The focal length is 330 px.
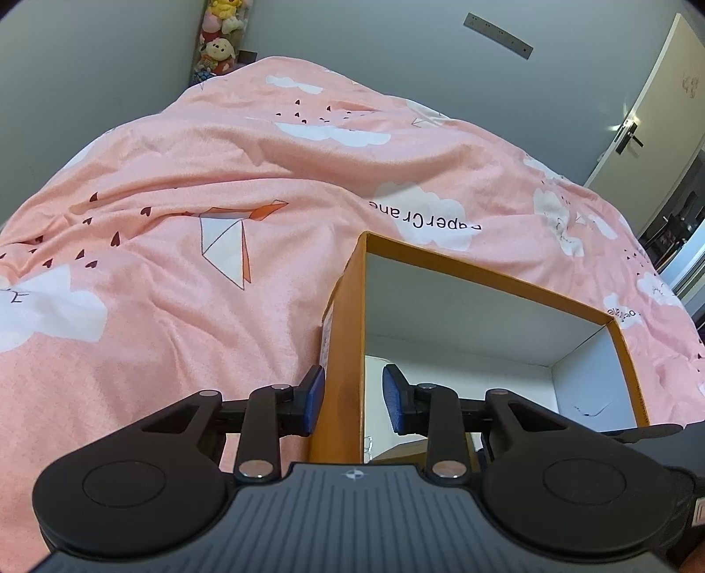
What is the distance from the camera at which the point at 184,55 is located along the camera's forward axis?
130.3 centimetres

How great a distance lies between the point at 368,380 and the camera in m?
0.27

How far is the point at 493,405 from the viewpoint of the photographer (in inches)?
3.38

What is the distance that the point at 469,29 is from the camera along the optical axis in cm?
128.0

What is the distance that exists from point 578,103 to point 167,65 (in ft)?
7.79

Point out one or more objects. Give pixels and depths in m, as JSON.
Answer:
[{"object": "box", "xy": [348, 318], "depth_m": 0.185}, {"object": "pink cover", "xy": [176, 185], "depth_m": 0.290}]

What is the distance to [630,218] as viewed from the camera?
1692mm

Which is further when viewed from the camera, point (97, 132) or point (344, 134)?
point (97, 132)

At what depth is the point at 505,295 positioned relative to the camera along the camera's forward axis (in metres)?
0.25

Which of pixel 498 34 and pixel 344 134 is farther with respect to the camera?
pixel 498 34

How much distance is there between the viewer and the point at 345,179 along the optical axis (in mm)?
411

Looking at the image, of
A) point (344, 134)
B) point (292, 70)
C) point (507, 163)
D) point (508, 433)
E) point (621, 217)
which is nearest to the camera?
point (508, 433)

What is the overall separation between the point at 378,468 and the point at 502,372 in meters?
0.31

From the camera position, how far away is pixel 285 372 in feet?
0.75

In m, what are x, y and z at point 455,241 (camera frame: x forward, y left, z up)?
(0.443, -0.144, 0.074)

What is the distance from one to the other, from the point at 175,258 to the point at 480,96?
6.374 ft

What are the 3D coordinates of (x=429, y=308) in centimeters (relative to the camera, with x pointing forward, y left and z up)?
(26.8, -6.4, -1.2)

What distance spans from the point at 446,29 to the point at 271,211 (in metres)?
1.79
